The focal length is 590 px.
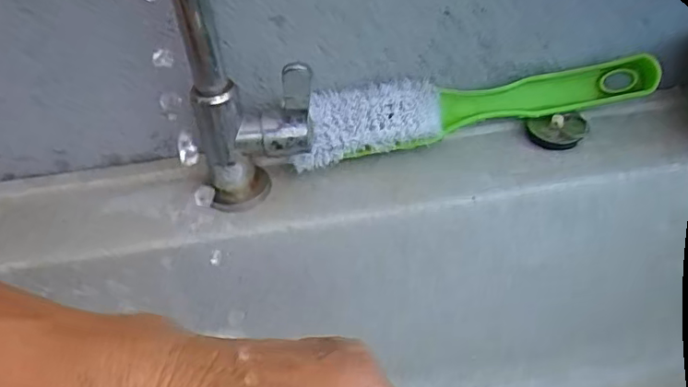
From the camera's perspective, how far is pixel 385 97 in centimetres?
35.4

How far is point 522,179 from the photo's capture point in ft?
1.19

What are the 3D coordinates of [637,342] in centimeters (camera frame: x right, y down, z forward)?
(22.1, 11.2, 44.1)

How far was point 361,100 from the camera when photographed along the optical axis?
356 millimetres

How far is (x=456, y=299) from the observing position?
396 mm

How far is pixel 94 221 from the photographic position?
1.170 feet

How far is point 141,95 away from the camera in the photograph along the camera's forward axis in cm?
36.3

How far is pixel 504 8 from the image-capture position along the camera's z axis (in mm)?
361

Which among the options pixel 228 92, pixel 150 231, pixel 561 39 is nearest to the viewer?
pixel 228 92

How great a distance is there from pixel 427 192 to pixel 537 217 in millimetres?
74

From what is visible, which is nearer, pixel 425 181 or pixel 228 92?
pixel 228 92

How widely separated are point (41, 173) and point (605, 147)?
14.57 inches

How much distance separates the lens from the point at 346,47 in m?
0.37

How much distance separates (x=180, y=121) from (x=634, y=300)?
1.137 ft

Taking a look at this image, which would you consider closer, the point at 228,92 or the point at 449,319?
the point at 228,92

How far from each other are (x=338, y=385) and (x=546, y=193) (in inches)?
8.10

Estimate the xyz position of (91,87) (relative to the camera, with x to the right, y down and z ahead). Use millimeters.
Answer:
(-153, -64, 355)

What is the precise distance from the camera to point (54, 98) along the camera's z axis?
355 millimetres

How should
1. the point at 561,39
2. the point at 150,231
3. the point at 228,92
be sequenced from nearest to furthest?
1. the point at 228,92
2. the point at 150,231
3. the point at 561,39

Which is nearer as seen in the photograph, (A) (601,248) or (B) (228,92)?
(B) (228,92)

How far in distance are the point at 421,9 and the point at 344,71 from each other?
62 mm

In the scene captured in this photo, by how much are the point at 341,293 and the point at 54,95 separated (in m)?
0.21

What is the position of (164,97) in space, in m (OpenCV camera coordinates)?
(-0.112, -0.060, 0.366)
